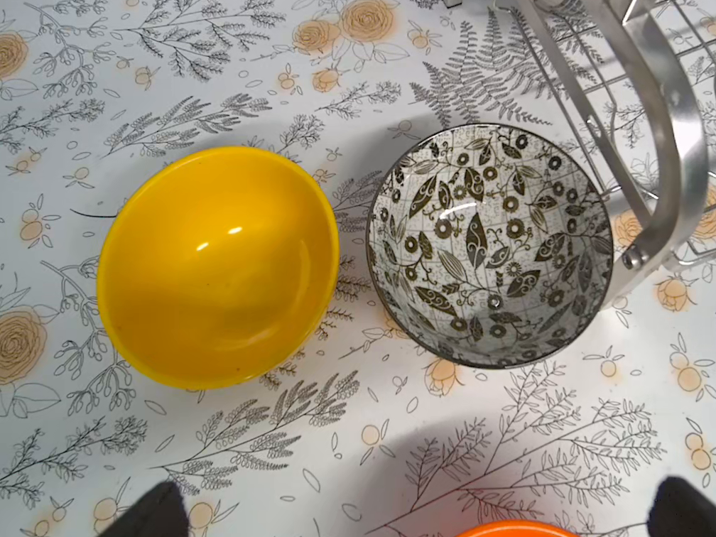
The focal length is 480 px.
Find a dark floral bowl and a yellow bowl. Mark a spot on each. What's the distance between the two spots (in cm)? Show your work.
Dark floral bowl: pixel (489, 221), depth ≈ 28.2 cm
Yellow bowl: pixel (219, 263), depth ≈ 26.7 cm
Offset across the image ≈ 15.4 cm
Depth offset = 28.2 - 26.7 = 1.5 cm
Straight-line distance = √(offset across the image² + depth offset²) = √(15.4² + 1.5²) = 15.5 cm
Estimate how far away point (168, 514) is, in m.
0.092
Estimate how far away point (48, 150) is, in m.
0.315
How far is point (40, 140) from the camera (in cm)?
31.7
